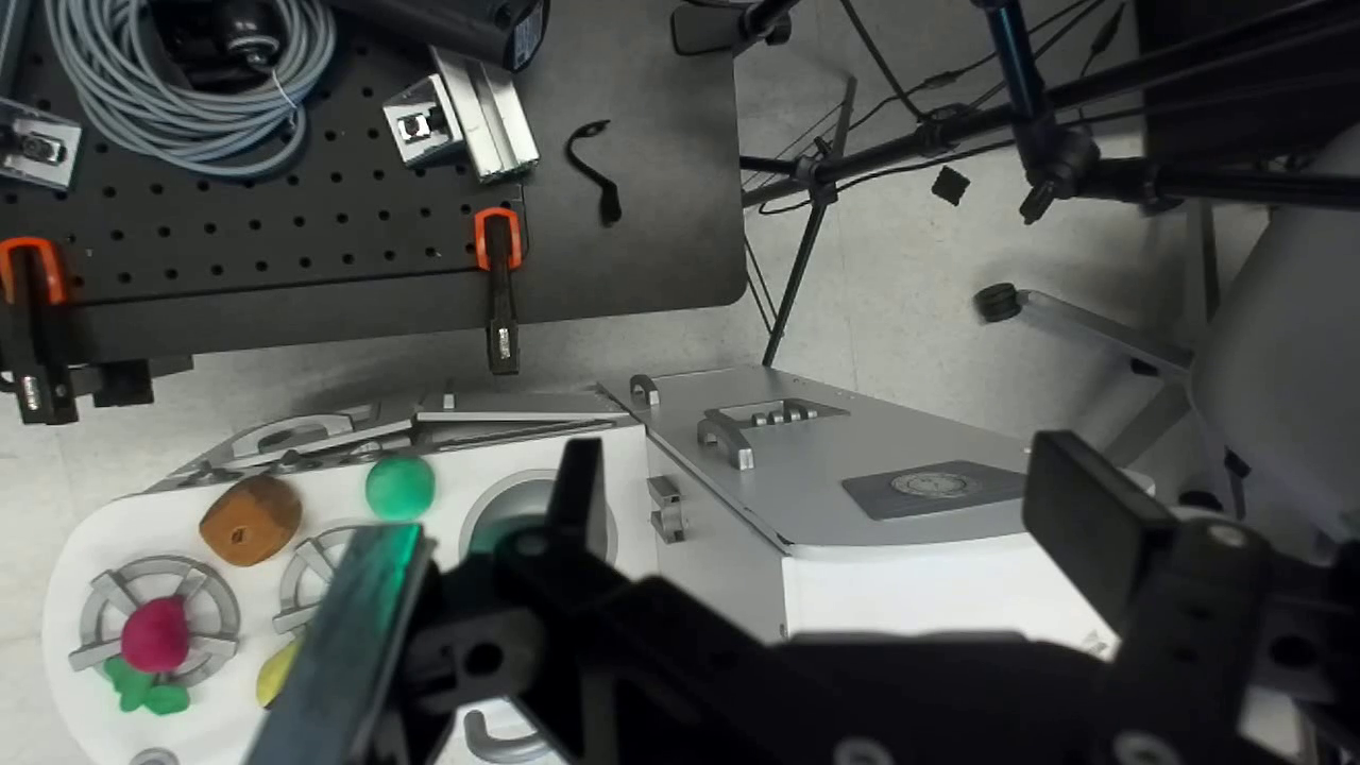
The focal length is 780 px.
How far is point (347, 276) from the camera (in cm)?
50.1
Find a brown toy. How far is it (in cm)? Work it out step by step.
Location: (248, 527)
Edges: (226, 491), (280, 549)
Apparent span = sqrt((280 - 226)^2 + (549 - 491)^2) = 79 px
Actual span: about 6.9 cm
Distance = focal length * actual span / apparent span = 780 * 6.9 / 79 = 68.1 cm
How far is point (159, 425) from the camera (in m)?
1.112
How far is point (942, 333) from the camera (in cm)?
132.8
